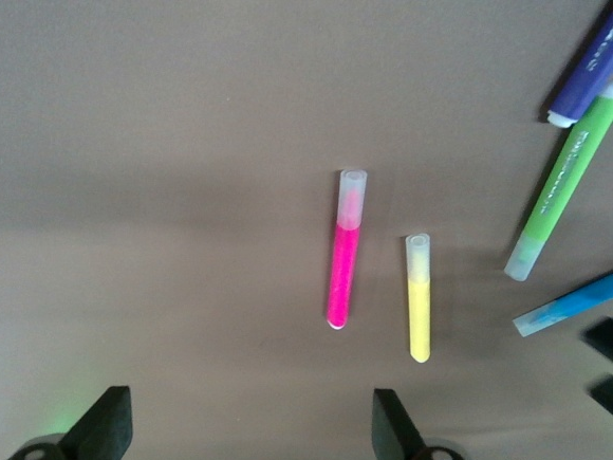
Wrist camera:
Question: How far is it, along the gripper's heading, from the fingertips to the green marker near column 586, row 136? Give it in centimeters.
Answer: 7 centimeters

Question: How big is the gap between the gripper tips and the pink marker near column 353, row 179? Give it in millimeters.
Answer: 146 millimeters

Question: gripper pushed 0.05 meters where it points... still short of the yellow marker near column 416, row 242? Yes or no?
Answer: yes

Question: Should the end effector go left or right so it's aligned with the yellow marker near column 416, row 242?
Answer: right

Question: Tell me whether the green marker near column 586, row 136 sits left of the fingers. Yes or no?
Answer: no

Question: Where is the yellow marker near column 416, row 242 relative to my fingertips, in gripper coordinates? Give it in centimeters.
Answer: right 10 centimeters, up 6 centimeters and forward 12 centimeters

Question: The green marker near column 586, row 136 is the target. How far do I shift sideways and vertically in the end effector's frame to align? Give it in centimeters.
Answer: right 18 centimeters and up 12 centimeters

